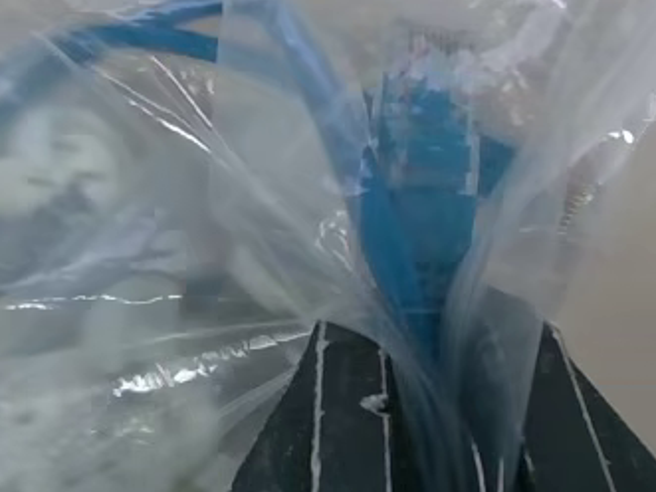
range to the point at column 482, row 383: 7.0 cm.
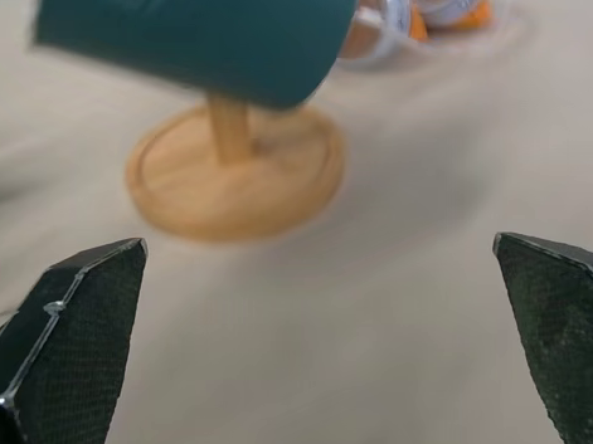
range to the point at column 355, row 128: 29.8 cm.
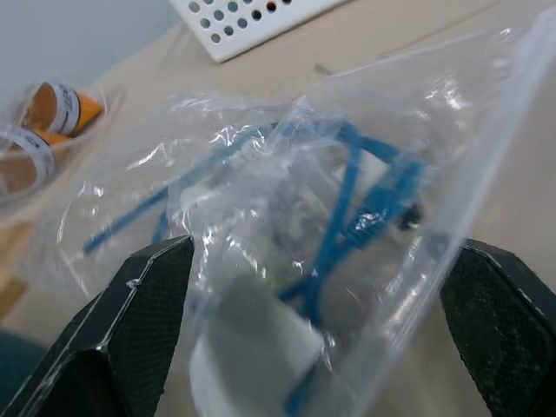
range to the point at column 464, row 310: 8.0 cm.
